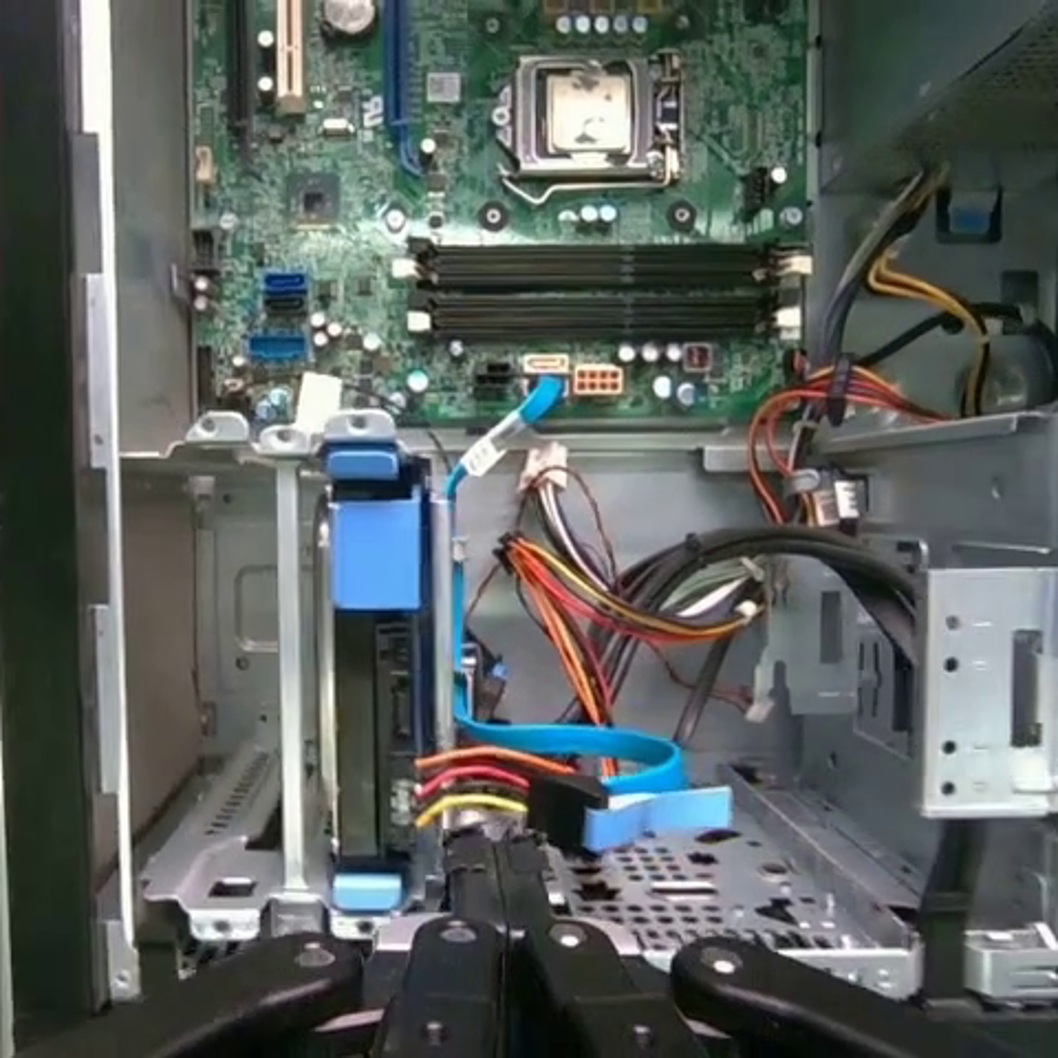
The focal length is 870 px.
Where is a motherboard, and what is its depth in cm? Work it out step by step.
Position in the image: (461, 199)
Opposite edges: (192, 213), (805, 213)
Apparent size = 805 - 192 = 613 px
Physical size ~ 24.7 cm
Distance = focal length * physical size / apparent size = 870 * 24.7 / 613 = 35.1 cm
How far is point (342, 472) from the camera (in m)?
0.209
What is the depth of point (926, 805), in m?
0.211
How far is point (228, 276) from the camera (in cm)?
35.2
